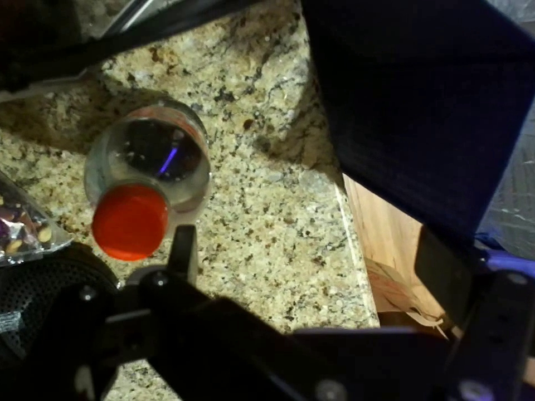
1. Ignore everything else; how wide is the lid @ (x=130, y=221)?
28 mm
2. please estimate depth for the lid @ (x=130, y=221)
160 mm
